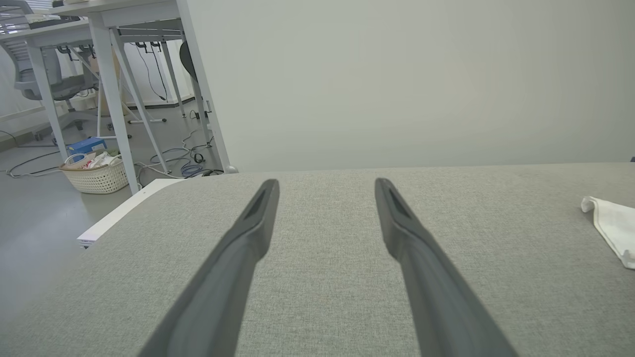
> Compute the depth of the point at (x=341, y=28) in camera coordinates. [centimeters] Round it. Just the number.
54
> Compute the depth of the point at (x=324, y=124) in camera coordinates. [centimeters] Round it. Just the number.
67
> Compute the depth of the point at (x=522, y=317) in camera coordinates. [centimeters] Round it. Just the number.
20
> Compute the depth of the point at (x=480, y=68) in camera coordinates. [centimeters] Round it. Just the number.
54
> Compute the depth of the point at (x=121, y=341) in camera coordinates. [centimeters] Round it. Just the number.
21
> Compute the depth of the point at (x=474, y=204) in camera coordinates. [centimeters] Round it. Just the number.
33
